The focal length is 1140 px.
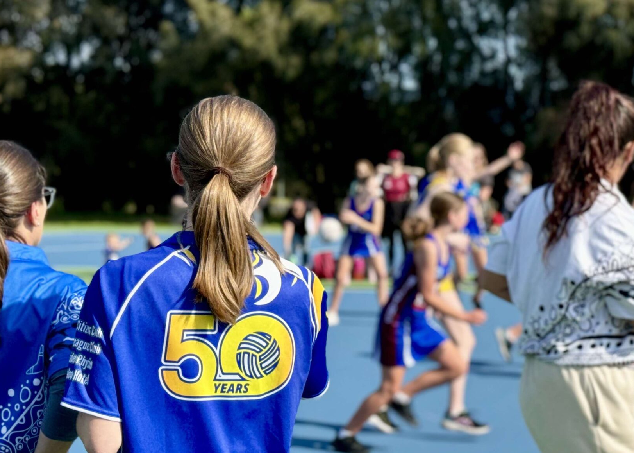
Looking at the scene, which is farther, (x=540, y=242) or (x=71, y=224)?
(x=71, y=224)

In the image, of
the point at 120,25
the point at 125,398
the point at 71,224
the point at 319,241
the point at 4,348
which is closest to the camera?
the point at 125,398

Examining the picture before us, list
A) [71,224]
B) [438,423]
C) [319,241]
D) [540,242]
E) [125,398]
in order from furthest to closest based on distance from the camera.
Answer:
[71,224] > [319,241] > [438,423] > [540,242] > [125,398]

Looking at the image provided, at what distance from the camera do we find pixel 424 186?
38.3 feet

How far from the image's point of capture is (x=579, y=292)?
3.45 m

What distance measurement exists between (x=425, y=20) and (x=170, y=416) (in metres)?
37.7

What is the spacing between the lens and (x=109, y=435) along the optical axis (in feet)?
6.71

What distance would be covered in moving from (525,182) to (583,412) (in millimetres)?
20941

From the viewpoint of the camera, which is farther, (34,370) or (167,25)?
(167,25)

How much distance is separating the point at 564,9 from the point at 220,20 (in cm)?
1179

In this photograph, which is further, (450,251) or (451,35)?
(451,35)

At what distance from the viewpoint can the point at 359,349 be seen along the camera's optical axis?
34.7ft

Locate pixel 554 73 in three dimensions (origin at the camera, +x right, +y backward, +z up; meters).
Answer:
(8.00, -38.37, 5.16)

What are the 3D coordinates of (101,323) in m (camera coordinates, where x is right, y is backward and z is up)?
(-0.39, -2.04, -0.17)

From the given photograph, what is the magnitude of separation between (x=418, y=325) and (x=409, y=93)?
33996mm

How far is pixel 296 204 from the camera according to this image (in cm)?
1654

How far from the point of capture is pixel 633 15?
3523 cm

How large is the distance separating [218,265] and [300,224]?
48.2 ft

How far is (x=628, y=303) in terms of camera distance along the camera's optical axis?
3.39 metres

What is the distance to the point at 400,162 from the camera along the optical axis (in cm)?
1704

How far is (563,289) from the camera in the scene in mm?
3472

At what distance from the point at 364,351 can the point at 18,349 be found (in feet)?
26.7

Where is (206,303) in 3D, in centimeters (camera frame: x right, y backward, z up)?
(-20, -209, -14)
